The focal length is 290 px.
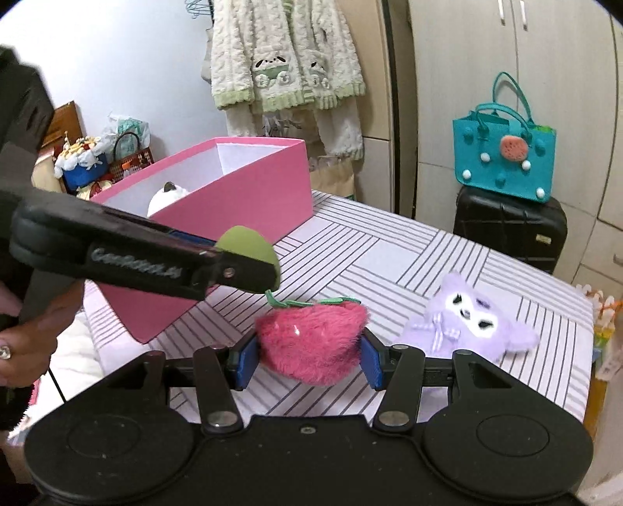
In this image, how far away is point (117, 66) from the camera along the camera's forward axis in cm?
84.0

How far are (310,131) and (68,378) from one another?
1.336 meters

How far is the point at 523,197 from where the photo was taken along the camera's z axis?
599mm

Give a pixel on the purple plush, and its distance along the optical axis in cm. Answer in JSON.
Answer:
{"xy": [473, 319], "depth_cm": 17.9}

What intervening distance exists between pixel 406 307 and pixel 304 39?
97.2 centimetres

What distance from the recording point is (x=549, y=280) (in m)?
0.238

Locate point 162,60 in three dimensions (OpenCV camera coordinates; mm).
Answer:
(-674, -977, 967)

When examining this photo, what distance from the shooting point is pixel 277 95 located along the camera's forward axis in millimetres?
802

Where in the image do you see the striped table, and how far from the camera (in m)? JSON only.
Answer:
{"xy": [389, 249], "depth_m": 0.312}

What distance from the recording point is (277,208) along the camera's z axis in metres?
0.329

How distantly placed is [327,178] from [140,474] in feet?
3.692

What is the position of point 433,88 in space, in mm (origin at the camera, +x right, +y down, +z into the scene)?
(401, -574, 724)

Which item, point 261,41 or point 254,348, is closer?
point 254,348

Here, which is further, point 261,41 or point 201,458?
point 261,41

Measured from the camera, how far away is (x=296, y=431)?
0.057 m

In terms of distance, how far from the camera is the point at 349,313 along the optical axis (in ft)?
0.460

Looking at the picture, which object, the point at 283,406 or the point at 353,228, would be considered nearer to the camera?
the point at 283,406

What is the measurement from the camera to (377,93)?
3.179 feet

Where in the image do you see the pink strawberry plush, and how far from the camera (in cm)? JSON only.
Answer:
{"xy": [312, 343], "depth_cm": 12.5}

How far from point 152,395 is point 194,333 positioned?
0.631ft
